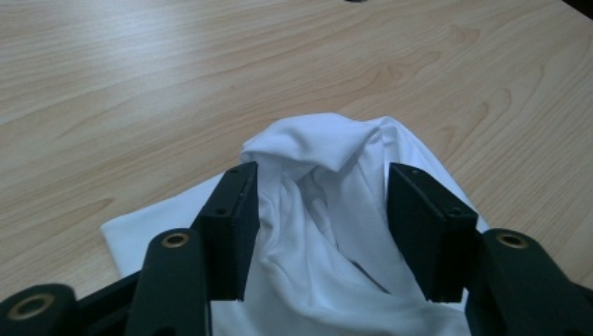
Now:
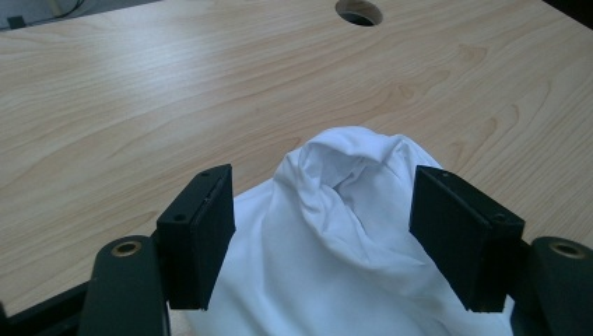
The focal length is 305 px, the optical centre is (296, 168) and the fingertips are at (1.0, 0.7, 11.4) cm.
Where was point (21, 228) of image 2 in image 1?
out of view
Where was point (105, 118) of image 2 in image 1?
[55, 92]
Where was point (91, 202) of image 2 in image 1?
[34, 187]
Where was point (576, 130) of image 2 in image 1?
[569, 117]
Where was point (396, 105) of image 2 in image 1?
[384, 86]
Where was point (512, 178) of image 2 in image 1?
[504, 165]
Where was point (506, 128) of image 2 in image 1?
[499, 113]
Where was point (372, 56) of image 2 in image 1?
[360, 34]
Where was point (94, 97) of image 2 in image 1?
[44, 68]
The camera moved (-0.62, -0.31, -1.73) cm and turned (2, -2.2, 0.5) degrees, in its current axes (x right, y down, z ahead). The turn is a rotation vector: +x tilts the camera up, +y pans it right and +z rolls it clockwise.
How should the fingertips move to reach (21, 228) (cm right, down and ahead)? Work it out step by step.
Same point in image 1: out of view, so can't triangulate
Estimated depth ≈ 15.0 cm
Right of the camera ≈ -13.7 cm
Down from the camera ≈ 3.0 cm
From the fingertips = (right, down, depth) − fingertips = (-13.7, 3.0, 15.0) − (1.0, 0.7, 11.4) = (-14.7, 2.3, 3.6) cm
If I closed now, would that point be between the fingertips? no
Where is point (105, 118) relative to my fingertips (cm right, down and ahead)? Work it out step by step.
Same point in image 1: (55, 92)
Lens distortion: small
Corrected for the turn = (55, 92) rotated by (-2, 2.2, -0.5) degrees = (75, 107)
Shift in x = 75 − 105 = -30 px
Pixels from centre = 75 − 296 = -221 px
Depth = (focal length × move right − pixels from centre × move ahead) / shift = (305 × (-0.62) − (-221) × (-1.73)) / (-30) = (-189.1 − 382.33) / (-30) = -571.43 / (-30) = 19.0 cm
Right of the camera = (x − centre x) × depth / focal length = (105 − 296) × 19.0 / 305 = -11.9 cm
Down from the camera = (y − centre y) × depth / focal length = (118 − 168) × 19.0 / 305 = -3.1 cm
From the fingertips = (right, down, depth) − fingertips = (-11.9, -3.1, 19.0) − (1.0, 0.7, 11.4) = (-12.9, -3.8, 7.6) cm
If I closed now, would that point be between the fingertips? no
